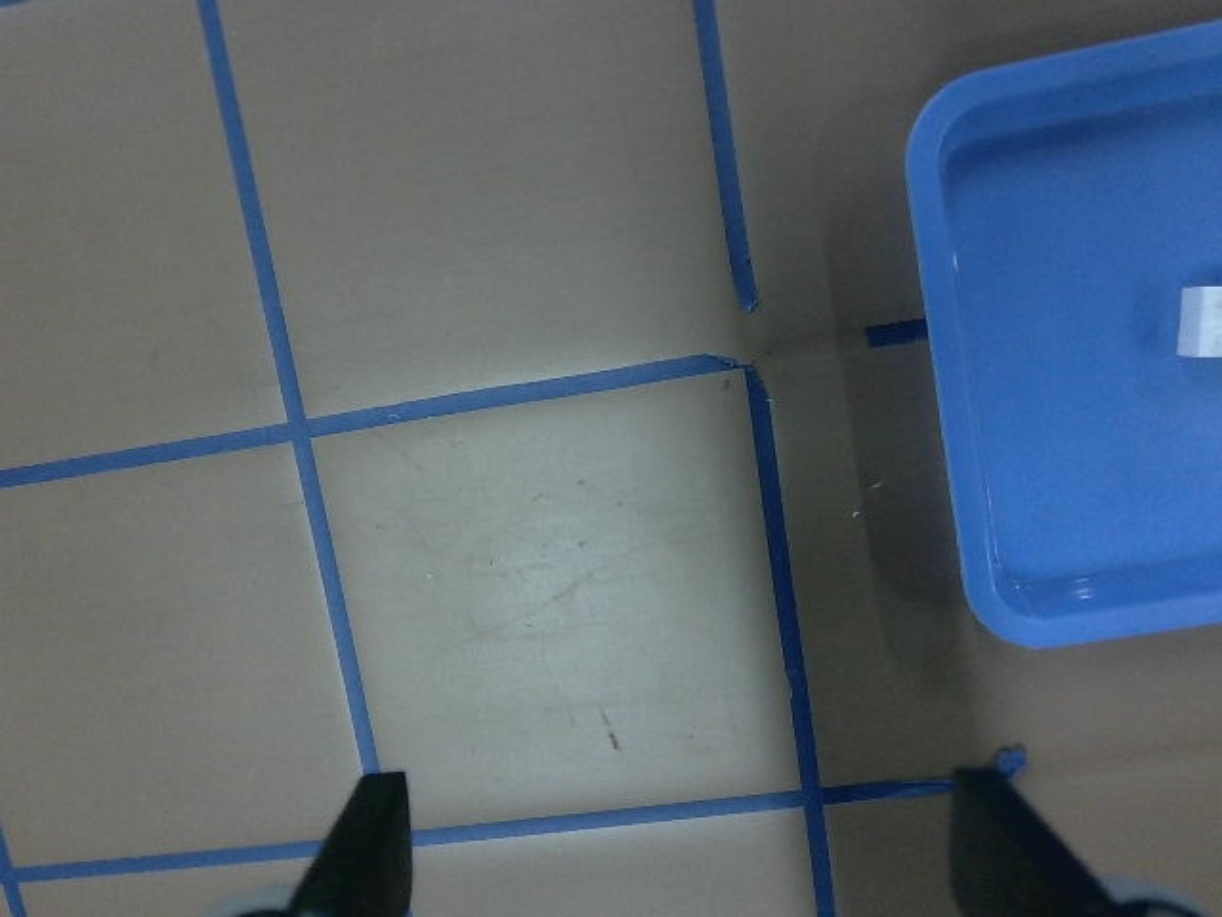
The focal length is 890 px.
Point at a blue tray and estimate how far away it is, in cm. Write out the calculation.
Position in the image: (1066, 170)
Endpoints: (1064, 54), (1064, 642)
Size in pixels = 642 - 54 = 588 px
Actual size ≈ 26.5 cm
Distance from the camera = focal length * actual size / size in pixels = 890 * 26.5 / 588 = 40.1 cm
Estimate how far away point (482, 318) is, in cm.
45.2
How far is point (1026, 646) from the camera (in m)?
0.422
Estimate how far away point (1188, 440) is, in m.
0.430
